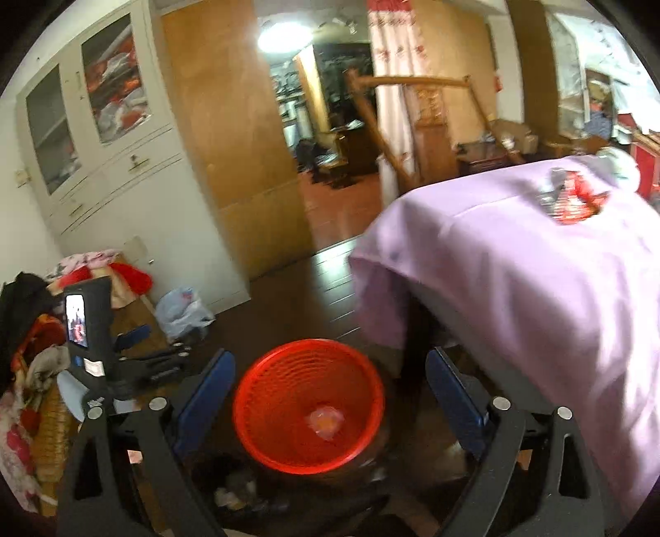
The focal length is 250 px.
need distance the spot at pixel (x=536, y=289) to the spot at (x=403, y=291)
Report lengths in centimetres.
The actual distance between the spot at pixel (x=536, y=289) and the spot at (x=403, y=291) is close to 26.6cm.
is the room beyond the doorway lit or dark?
it's lit by a bright white ceiling light.
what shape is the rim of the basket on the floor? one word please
round
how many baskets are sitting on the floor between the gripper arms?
just one
